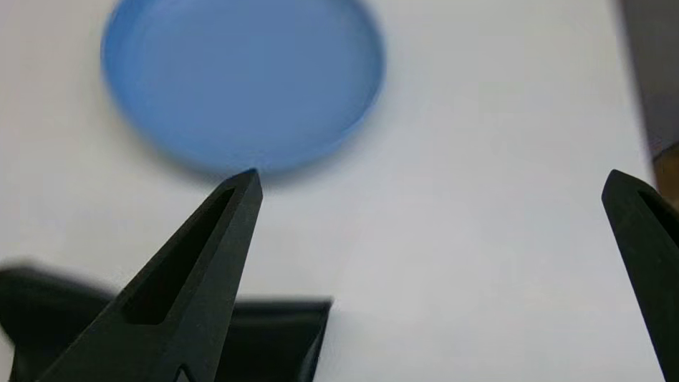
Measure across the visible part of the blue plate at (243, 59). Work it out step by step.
True size ≈ 20.4 cm
Edge pixels: (101, 59), (383, 66)
Size in the image = √((383 - 101)² + (66 - 59)²) = 282 px
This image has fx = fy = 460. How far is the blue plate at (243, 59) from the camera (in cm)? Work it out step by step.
Distance = focal length × true size / size in the image = 460 × 20.4 / 282 = 33.3 cm
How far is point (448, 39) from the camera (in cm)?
42.3
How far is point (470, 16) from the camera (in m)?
0.442
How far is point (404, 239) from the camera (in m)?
0.336
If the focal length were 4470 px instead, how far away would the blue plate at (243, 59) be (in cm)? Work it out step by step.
Distance = focal length × true size / size in the image = 4470 × 20.4 / 282 = 323.4 cm
